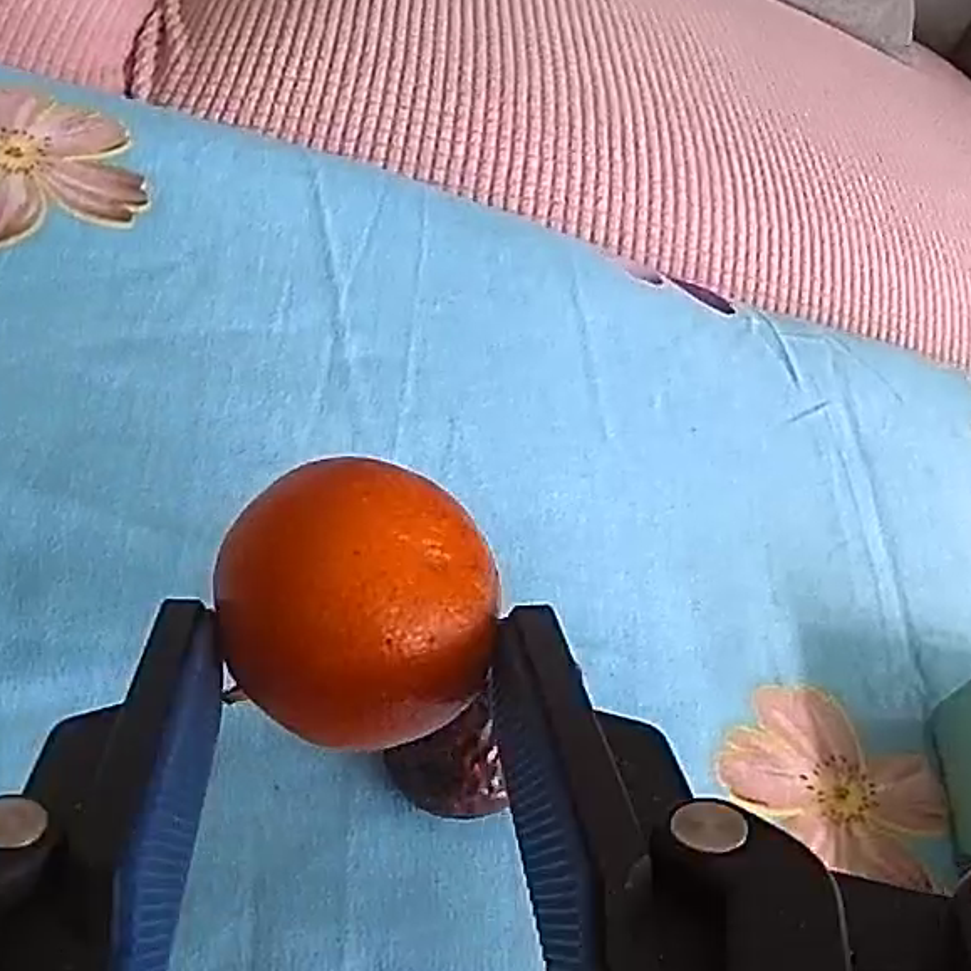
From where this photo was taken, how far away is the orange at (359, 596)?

It's 10.8 centimeters away.

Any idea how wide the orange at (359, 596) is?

Looks like 3.2 centimeters.

